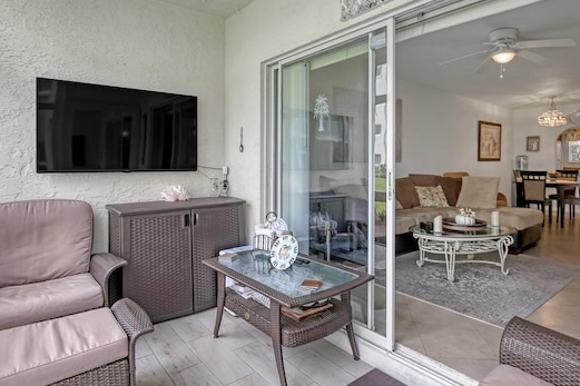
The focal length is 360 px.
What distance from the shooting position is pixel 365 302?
2.47m

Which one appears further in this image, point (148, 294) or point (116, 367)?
point (148, 294)

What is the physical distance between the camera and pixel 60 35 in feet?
9.36

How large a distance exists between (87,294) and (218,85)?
229 centimetres

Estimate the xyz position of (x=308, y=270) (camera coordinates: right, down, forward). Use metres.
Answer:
(0.13, 0.51, 2.34)

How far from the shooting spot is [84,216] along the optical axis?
284cm

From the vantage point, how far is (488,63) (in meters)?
4.46

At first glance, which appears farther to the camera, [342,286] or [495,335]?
[495,335]

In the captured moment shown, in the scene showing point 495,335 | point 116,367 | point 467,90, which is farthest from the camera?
point 467,90

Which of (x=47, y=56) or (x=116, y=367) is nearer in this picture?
(x=116, y=367)

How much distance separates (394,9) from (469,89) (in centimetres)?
489

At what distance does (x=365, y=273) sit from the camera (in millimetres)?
2308

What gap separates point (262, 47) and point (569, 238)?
18.8ft

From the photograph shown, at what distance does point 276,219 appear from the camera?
2600 mm

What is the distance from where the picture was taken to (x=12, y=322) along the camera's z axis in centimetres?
210

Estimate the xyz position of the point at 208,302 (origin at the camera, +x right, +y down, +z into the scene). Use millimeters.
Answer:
(-703, 948, 3186)

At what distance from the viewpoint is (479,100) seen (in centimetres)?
710

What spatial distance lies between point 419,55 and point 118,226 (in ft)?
12.7

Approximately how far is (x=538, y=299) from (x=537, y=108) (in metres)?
6.56

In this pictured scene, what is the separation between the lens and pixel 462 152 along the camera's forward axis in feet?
22.5

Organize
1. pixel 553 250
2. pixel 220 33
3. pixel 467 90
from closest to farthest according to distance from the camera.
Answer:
pixel 220 33
pixel 553 250
pixel 467 90

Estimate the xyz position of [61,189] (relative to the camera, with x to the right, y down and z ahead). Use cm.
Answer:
(-182, -3, 293)

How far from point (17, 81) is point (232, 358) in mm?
2549
